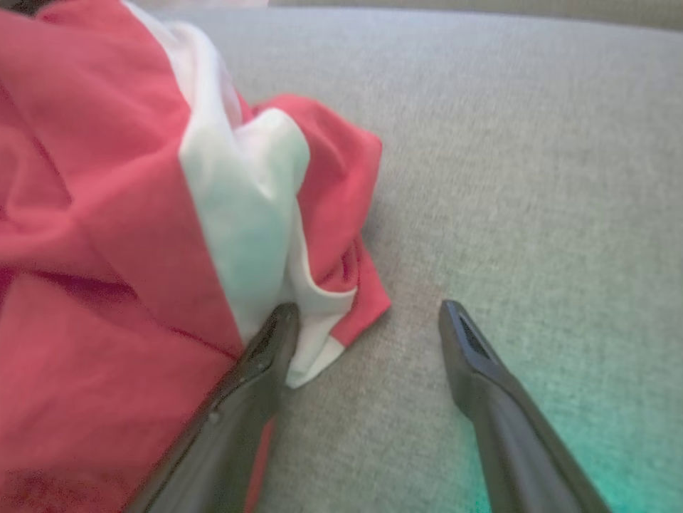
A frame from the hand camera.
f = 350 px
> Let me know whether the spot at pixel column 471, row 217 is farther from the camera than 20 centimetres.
No.
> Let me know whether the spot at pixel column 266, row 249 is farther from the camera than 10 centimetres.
No.
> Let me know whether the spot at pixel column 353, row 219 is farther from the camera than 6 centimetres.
Yes.
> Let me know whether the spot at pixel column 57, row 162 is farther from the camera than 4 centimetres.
Yes.
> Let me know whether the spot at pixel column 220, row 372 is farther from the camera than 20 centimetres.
No.
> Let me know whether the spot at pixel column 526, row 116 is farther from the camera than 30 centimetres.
No.
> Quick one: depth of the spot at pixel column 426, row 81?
Approximately 18 centimetres.
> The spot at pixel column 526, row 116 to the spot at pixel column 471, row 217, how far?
Approximately 7 centimetres.
